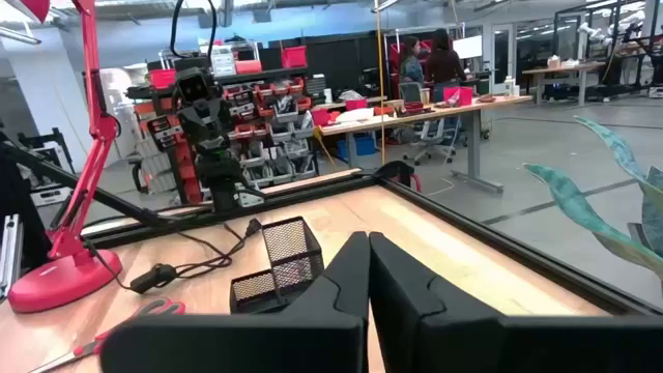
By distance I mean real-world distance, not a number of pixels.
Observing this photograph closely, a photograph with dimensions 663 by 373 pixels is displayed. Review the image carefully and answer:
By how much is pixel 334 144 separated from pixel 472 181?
1469mm

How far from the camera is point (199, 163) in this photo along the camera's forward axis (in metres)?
0.690

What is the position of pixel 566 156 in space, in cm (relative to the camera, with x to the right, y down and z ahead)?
(240.1, -32.9, 341.9)

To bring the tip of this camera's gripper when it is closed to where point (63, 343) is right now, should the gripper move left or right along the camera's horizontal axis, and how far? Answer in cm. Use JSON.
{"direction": "left", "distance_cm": 34.2}

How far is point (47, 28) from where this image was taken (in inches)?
170.30

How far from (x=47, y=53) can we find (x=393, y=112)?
4.681m

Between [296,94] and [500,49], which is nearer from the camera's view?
[296,94]

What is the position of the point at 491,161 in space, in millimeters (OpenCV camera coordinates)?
(1730, -303, 3640)

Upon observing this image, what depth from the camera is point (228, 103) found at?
589 millimetres

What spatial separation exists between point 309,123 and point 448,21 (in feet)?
12.821

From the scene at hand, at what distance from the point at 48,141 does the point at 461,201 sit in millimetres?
5146

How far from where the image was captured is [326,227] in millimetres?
626

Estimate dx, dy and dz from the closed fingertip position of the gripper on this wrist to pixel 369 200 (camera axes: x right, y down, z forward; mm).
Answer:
(69, 7, 621)

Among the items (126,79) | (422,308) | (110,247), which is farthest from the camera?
(126,79)

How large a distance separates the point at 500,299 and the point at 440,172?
3.298 meters

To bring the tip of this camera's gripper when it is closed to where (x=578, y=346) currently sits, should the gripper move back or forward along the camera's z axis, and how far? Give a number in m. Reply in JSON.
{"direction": "back", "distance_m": 0.074}

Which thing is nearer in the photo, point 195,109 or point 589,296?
point 589,296

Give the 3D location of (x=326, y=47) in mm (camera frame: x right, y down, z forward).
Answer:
(-82, -1921, 4528)

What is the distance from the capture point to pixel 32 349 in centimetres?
40.6

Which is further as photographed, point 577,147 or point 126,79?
point 126,79

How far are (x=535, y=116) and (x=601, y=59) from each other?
106.5 cm

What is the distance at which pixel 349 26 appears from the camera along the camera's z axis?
4.911 meters

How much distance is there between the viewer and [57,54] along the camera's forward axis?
14.376 feet

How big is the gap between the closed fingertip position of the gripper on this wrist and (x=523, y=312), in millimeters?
328

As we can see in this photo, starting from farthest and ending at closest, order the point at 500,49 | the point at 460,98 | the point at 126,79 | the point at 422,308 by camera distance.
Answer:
1. the point at 500,49
2. the point at 126,79
3. the point at 460,98
4. the point at 422,308

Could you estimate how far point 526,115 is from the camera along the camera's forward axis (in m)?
5.307

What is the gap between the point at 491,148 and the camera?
4074 millimetres
